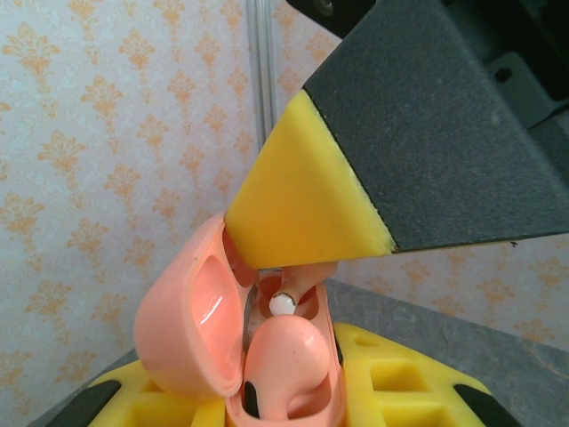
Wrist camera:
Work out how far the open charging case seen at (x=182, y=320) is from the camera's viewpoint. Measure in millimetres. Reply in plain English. 49 mm.
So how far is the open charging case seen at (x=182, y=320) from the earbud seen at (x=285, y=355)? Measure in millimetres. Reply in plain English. I'd say 19 mm.
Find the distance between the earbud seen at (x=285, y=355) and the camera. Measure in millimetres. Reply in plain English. The earbud seen at (x=285, y=355) sits about 58 mm away.
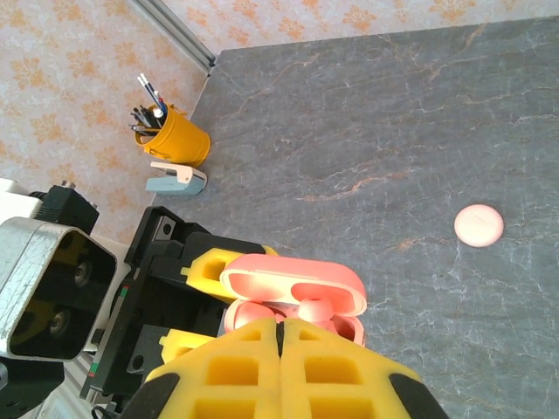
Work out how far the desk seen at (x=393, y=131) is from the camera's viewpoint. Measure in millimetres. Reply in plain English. 502 mm.
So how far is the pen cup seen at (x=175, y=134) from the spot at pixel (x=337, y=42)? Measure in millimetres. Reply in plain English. I'd say 345 mm.
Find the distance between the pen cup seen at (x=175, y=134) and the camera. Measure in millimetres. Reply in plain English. The pen cup seen at (x=175, y=134) sits about 634 mm away.
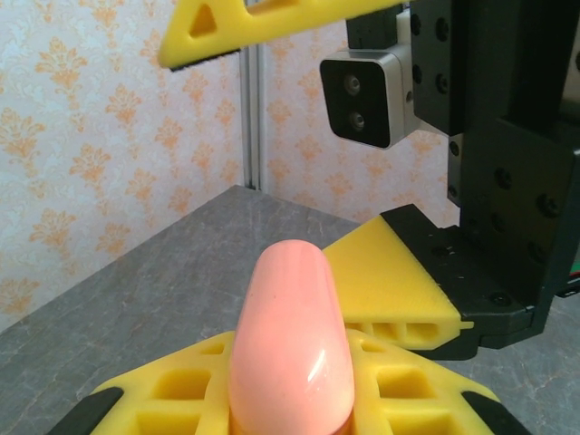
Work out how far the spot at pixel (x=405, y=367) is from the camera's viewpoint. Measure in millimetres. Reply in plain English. 68 mm.
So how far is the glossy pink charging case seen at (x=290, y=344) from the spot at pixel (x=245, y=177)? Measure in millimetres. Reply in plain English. I'd say 760 mm.
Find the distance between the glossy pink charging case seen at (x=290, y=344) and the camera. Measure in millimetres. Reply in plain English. The glossy pink charging case seen at (x=290, y=344) sits about 57 mm away.
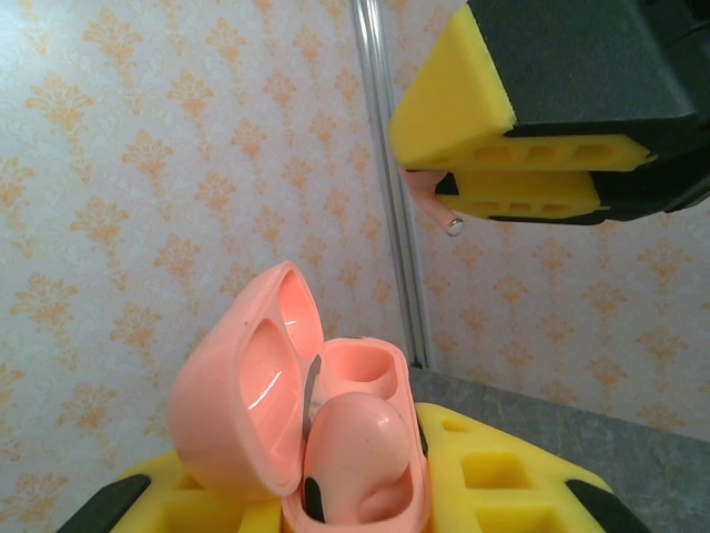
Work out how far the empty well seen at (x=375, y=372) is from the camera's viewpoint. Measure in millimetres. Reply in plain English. 101 mm.
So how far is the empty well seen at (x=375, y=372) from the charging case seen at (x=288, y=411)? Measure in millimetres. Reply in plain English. I'd say 34 mm.
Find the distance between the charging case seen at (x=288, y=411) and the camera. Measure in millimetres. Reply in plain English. The charging case seen at (x=288, y=411) sits about 71 mm away.
